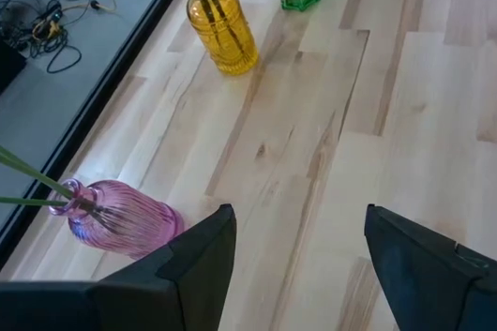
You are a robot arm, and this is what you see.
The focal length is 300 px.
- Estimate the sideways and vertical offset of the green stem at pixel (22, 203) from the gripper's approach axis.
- 18.9 cm left, 4.3 cm down.
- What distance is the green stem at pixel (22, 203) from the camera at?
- 21.3 cm.
